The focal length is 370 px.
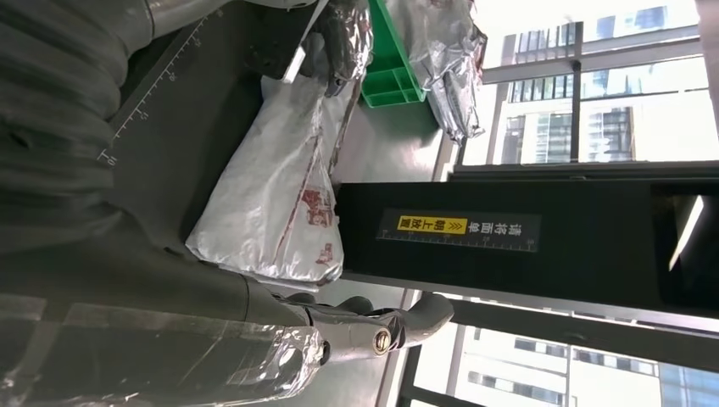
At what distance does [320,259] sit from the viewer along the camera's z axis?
477mm

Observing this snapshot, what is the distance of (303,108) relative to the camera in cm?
44.8

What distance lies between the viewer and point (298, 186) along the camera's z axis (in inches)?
17.64

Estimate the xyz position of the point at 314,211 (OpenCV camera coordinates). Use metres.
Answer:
(-0.058, 0.005, 0.476)

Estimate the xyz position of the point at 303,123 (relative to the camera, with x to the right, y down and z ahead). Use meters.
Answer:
(-0.069, -0.103, 0.445)

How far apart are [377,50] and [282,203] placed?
1.124 ft

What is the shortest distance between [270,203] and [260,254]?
59mm

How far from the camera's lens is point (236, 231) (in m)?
0.380

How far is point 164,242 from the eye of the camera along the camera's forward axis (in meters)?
0.344

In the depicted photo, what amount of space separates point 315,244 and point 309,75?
0.701 feet

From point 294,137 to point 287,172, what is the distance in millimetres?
43

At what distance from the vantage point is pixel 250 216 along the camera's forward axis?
0.393 meters

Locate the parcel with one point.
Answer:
(272, 195)

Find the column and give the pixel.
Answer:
(492, 230)

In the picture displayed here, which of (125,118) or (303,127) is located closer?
(125,118)

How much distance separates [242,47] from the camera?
424mm

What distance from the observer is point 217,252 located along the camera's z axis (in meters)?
0.364
